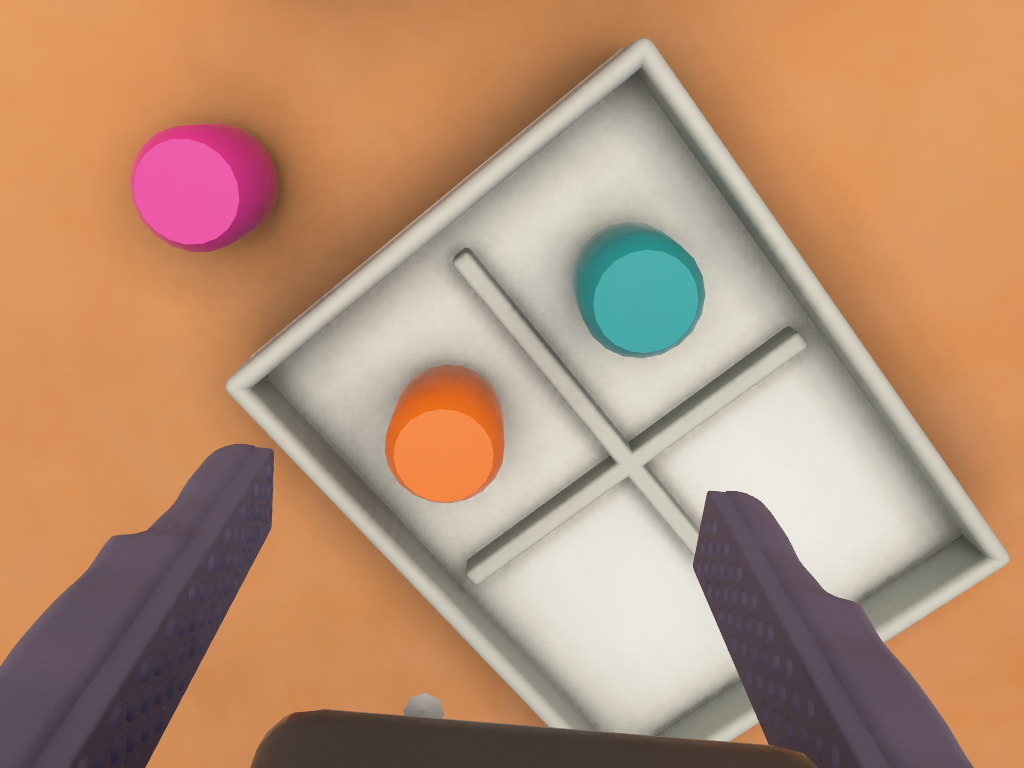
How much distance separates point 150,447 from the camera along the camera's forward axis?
0.383 metres

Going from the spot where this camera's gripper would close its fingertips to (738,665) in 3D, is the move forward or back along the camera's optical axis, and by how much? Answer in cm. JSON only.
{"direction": "back", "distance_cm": 2.8}

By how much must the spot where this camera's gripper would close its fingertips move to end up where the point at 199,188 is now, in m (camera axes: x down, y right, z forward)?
(-0.091, -0.103, 0.135)

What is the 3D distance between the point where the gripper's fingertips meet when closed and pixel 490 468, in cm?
15.0

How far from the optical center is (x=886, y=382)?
337 millimetres

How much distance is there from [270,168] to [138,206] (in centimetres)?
5.2

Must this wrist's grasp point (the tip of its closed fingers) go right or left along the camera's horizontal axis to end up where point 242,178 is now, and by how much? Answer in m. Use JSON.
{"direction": "left", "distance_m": 0.089}

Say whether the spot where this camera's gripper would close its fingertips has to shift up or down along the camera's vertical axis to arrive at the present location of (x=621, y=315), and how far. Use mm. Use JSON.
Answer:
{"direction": "up", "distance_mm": 47}

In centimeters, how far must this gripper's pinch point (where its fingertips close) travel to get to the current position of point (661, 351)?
15.6

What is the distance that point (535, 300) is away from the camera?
348mm

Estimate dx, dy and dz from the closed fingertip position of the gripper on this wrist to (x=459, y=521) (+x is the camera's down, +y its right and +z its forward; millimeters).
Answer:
(35, -18, 211)

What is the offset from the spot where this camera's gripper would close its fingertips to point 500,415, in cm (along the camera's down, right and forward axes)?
(-1.2, 0.0, 16.8)

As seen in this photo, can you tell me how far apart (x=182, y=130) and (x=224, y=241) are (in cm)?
3.9

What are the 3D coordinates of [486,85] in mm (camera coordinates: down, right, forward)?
(-116, -10, 340)

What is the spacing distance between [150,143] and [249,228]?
4.3 centimetres

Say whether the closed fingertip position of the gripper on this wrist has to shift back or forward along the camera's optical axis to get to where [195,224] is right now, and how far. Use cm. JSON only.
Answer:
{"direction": "forward", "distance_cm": 13.9}

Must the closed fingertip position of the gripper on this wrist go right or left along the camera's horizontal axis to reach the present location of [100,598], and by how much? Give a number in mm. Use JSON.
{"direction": "left", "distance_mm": 47}

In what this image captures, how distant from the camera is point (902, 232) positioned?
1.186 ft

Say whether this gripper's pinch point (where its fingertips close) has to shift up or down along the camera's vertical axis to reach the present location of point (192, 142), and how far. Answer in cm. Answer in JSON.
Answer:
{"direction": "up", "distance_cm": 10.6}

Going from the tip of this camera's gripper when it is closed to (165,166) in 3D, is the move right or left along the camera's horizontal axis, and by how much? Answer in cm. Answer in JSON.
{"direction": "left", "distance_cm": 11.4}
